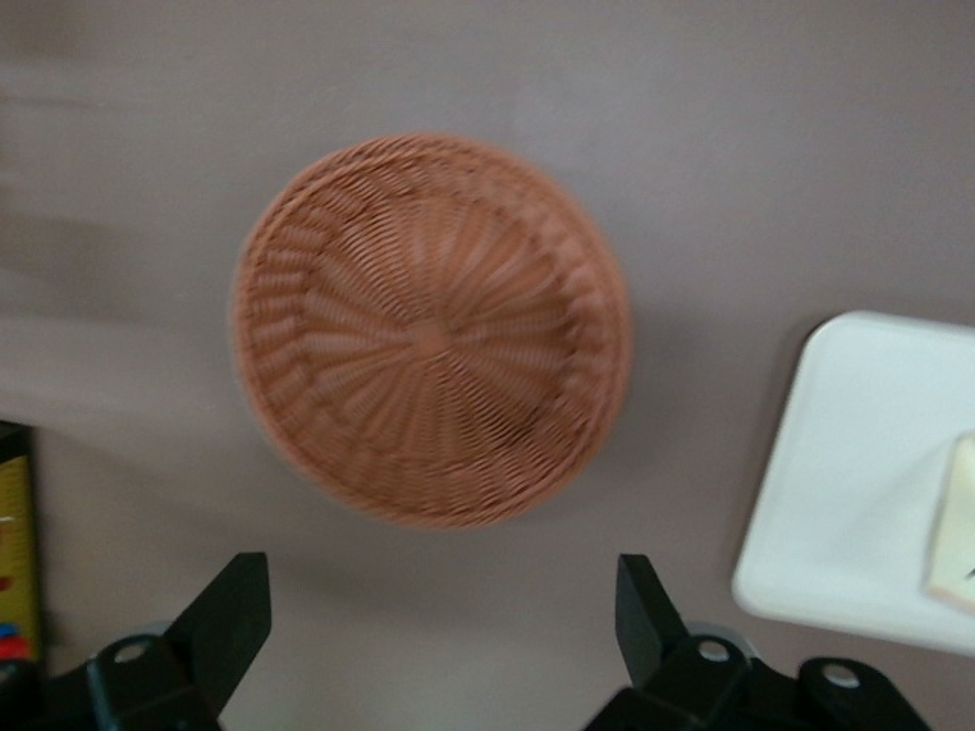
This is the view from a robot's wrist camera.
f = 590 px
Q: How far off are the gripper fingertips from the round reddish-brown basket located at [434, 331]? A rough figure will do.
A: approx 32 cm
